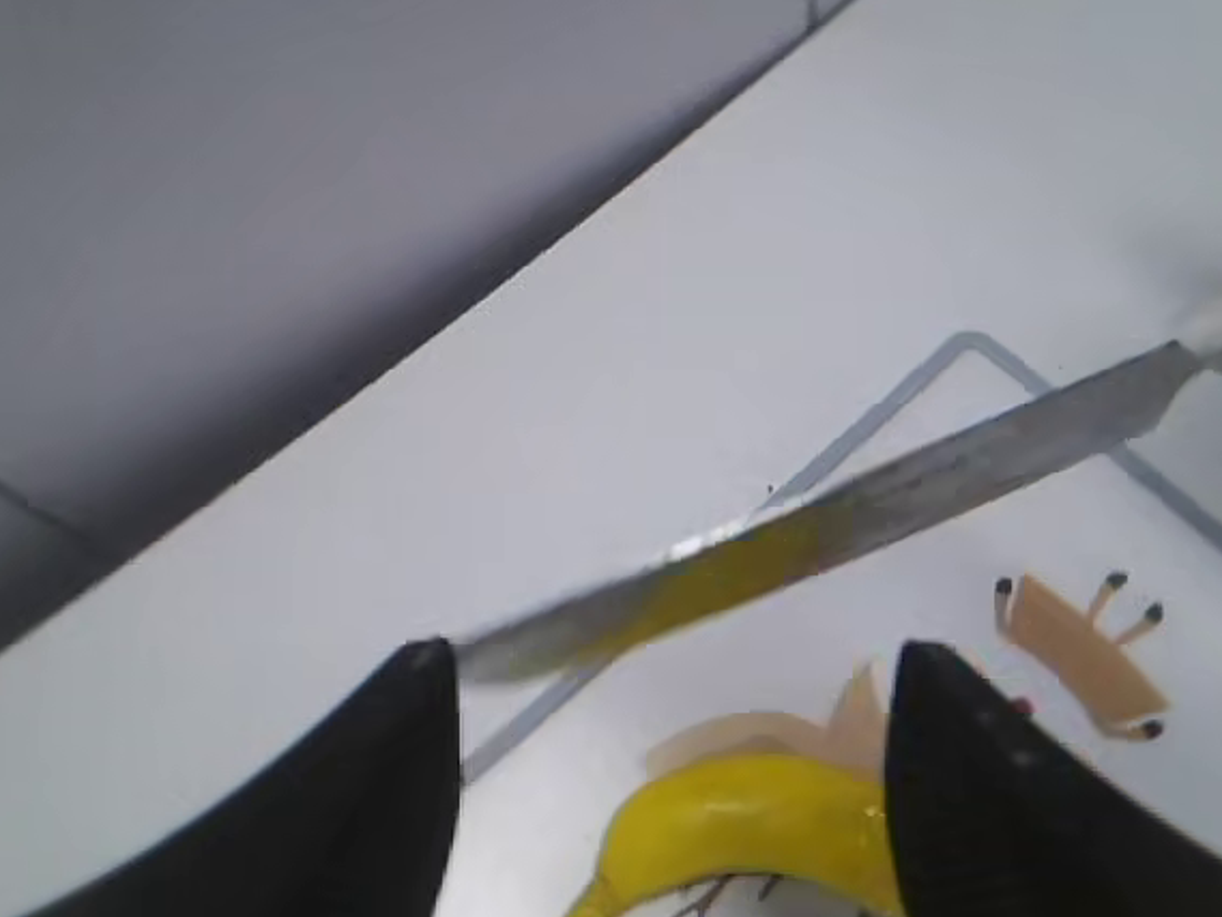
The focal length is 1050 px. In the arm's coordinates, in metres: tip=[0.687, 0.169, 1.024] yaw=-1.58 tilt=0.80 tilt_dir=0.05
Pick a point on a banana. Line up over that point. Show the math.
Banana: at (757, 836)
Where the gripper would land: (699, 864)
Offset right in the picture ≈ 0.017 m
Offset up in the picture ≈ 0.008 m
Picture right, in the arm's axes = (cos(yaw), sin(yaw)) = (cos(-1.58), sin(-1.58)) = (-0.009, -1.000)
Picture up, in the arm's axes = (-sin(yaw), cos(yaw)) = (1.000, -0.009)
Move = offset right × picture right + offset up × picture up = 0.017 × (-0.009, -1.000) + 0.008 × (1.000, -0.009) = (0.008, -0.017) m
Target = tip + move = (0.687, 0.169) + (0.008, -0.017) = (0.695, 0.152) m
Length of the move = √(0.008² + (-0.017)²) = 0.019 m
Lined up before the move (within 0.02 m)? 0.019 < 0.02, so yes
